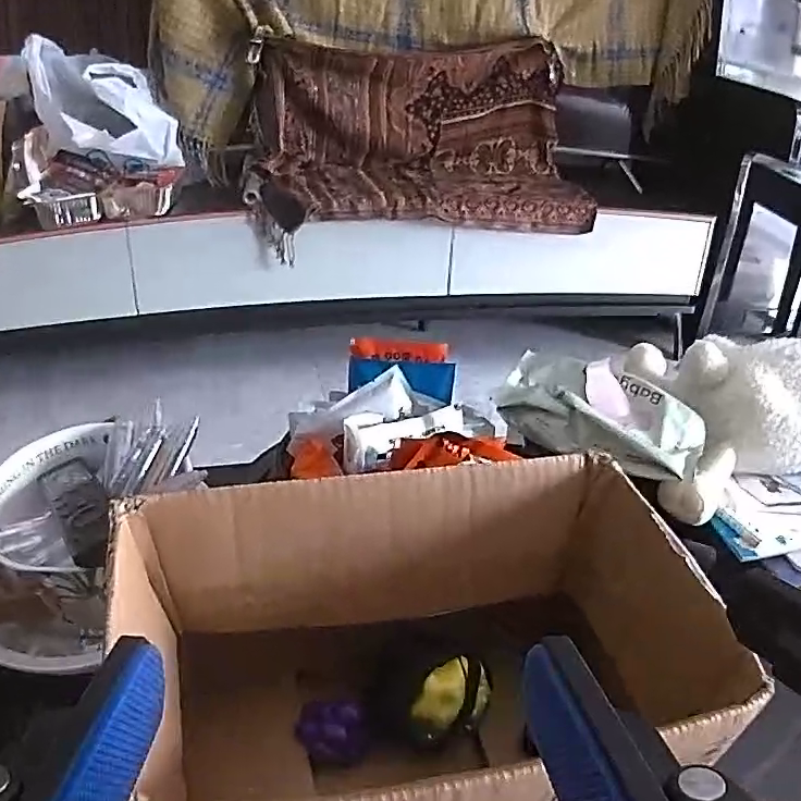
Starting from the middle of the photo, should the arm slide left or right to touch the cardboard box @ <251, 589>?
[1] left
[2] right

[1]

Which vertical edge of the picture, right or left, is furthest from the cardboard box @ <251, 589>?
[1] right
[2] left

[1]

